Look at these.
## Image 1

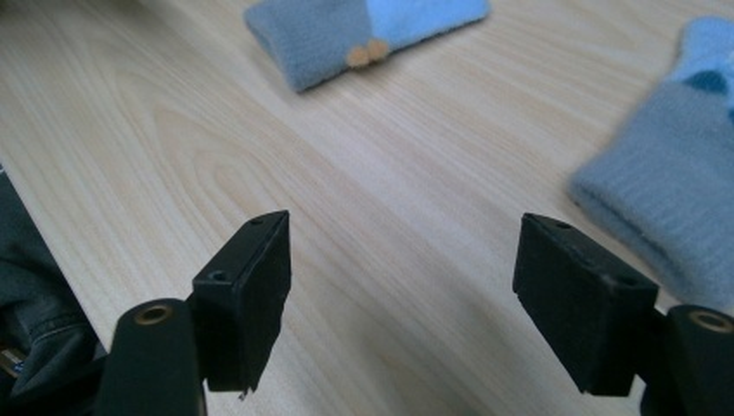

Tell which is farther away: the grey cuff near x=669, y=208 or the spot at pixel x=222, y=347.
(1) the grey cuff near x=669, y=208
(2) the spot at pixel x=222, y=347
(1)
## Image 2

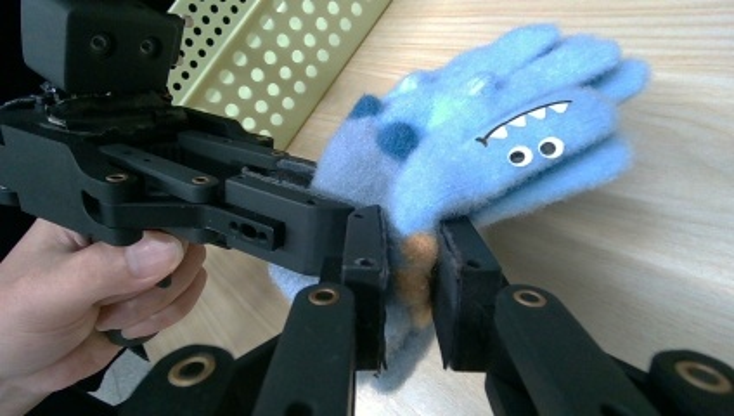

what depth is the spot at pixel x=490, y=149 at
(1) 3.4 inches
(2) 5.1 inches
(1)
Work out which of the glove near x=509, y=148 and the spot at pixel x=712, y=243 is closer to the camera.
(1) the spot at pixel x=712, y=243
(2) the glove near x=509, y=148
(2)
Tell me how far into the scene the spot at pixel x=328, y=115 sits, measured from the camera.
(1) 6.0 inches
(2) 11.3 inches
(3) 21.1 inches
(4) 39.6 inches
(2)
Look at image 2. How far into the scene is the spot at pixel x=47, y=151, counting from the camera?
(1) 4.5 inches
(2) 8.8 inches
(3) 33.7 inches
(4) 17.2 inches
(1)
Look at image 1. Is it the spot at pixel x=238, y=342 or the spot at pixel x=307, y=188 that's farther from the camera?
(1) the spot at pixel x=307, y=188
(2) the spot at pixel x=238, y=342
(1)
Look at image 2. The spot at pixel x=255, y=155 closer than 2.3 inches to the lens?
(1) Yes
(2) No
(2)
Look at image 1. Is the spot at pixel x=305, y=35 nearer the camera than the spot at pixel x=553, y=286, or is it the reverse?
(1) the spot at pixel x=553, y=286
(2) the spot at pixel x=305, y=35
(1)
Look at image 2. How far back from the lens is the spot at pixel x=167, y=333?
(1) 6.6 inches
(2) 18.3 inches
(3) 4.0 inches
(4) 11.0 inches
(4)
